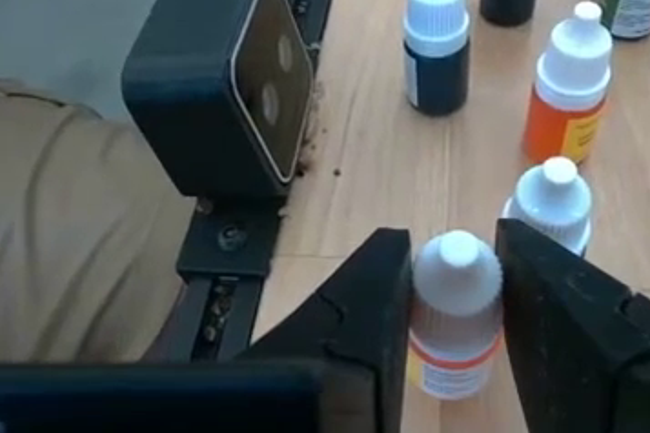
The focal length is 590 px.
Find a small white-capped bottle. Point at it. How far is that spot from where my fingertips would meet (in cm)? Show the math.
Where the fingertips would meet: at (453, 242), depth ≈ 10.9 cm
Small white-capped bottle: at (548, 202), depth ≈ 11.1 cm
Ahead = object depth - fingertip depth = 11.1 - 10.9 = 0.2 cm
Right of the fingertips ≈ 1.8 cm
Down from the fingertips ≈ -0.7 cm
Straight-line distance = √(ahead² + right² + down²) = √(0.2² + 1.8² + (-0.7)²) = 1.9 cm
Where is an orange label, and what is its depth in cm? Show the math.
Location: (561, 130)
Edge pixels: (527, 124), (594, 135)
Size in pixels = √((594 - 527)² + (135 - 124)²) = 68 px
Real size ≈ 1.7 cm
Depth = focal length · real size / size in pixels = 590 · 1.7 / 68 = 14.8 cm
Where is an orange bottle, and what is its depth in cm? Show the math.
Location: (572, 68)
Edge pixels: (536, 76), (606, 90)
Size in pixels = √((606 - 536)² + (90 - 76)²) = 71 px
Real size ≈ 1.7 cm
Depth = focal length · real size / size in pixels = 590 · 1.7 / 71 = 14.1 cm
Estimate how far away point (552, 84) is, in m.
0.144
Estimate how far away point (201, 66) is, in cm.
12.4
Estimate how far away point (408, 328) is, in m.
0.093
